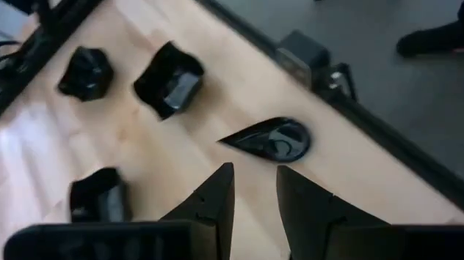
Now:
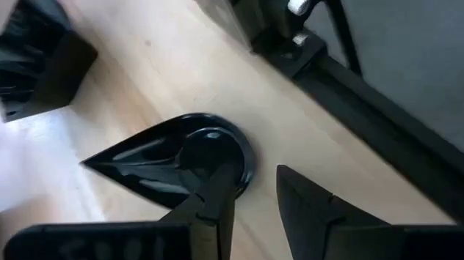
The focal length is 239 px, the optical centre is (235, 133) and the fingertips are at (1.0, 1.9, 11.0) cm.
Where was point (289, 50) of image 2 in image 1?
[325, 89]
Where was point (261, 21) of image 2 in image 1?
[315, 76]
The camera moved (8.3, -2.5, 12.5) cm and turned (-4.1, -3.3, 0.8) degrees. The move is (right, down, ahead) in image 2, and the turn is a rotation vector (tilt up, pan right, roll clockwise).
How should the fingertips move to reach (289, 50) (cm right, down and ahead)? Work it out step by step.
Same point in image 1: (325, 89)
Lens distortion: small
Corrected for the turn = (325, 89) rotated by (4.1, 3.3, -0.8) degrees = (342, 68)
Parallax in x = 342 - 289 = 53 px
Pixels from centre = 342 - 235 = 107 px
Depth = (focal length * move right - pixels from centre * move ahead) / parallax = (239 * 8.3 - 107 * 12.5) / 53 = (1983.7 - 1337.5) / 53 = 646.2 / 53 = 12.2 cm
Right of the camera = (x - centre x) * depth / focal length = (289 - 235) * 12.2 / 239 = 2.8 cm
Down from the camera = (y - centre y) * depth / focal length = (50 - 133) * 12.2 / 239 = -4.2 cm
Offset = (right, down, depth) - fingertips = (2.8, -4.2, 12.2) - (1.0, 1.9, 11.0) = (1.8, -6.1, 1.2) cm
Between the fingers? no
